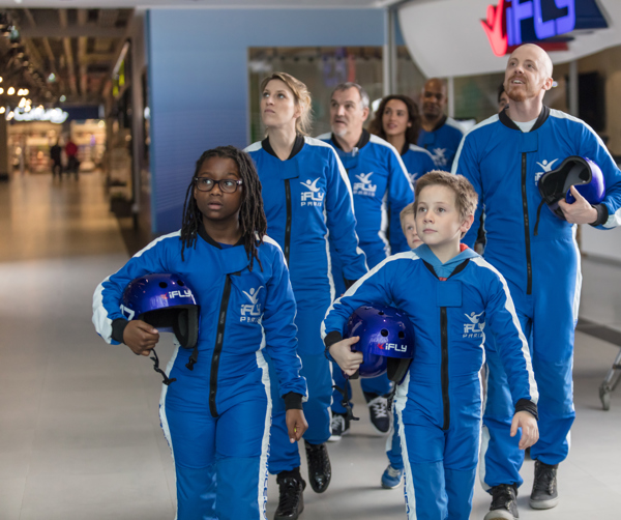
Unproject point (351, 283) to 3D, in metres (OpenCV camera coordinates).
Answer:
(0.20, 0.11, 7.72)

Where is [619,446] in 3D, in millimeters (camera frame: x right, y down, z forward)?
(1570, 949, 8187)

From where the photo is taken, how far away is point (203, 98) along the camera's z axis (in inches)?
972

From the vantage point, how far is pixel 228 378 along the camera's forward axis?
5.06 m

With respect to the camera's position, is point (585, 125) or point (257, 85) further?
point (257, 85)

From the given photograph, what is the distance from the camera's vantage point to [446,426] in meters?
5.07

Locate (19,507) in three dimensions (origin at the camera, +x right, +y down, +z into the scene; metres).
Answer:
(-1.24, 1.05, 6.87)

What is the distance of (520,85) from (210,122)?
18428 millimetres

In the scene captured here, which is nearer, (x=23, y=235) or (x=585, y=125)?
(x=585, y=125)

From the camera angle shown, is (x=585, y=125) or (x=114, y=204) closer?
(x=585, y=125)

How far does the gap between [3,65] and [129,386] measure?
71.4 ft

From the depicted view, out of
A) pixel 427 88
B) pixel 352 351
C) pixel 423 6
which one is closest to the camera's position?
pixel 352 351

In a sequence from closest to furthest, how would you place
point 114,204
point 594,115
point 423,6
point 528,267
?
1. point 528,267
2. point 594,115
3. point 423,6
4. point 114,204

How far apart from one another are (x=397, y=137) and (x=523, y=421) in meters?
5.28

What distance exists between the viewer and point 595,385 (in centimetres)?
1037

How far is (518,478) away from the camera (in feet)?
21.2

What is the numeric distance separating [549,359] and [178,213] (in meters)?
18.7

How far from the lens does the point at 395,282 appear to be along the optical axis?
5320mm

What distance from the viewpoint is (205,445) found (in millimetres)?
5059

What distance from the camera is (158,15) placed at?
24.1 metres

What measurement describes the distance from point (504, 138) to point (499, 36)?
1293 centimetres

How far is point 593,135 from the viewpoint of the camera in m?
6.69

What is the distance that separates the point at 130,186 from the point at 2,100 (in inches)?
137
